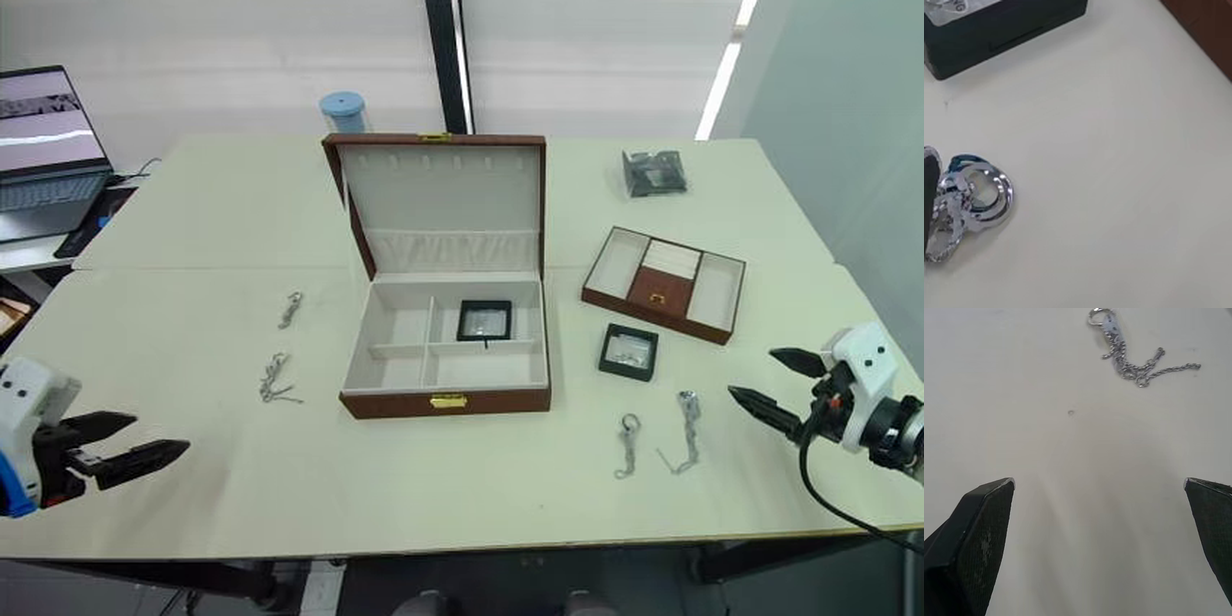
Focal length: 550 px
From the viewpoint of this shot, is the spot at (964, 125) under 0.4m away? Yes.
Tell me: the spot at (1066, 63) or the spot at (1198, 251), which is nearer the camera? The spot at (1198, 251).
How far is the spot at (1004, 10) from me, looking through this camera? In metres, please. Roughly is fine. 0.20m.
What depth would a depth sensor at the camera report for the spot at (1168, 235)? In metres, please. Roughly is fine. 0.17m.
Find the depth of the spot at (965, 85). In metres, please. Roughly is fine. 0.20m.
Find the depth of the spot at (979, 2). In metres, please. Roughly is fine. 0.21m.
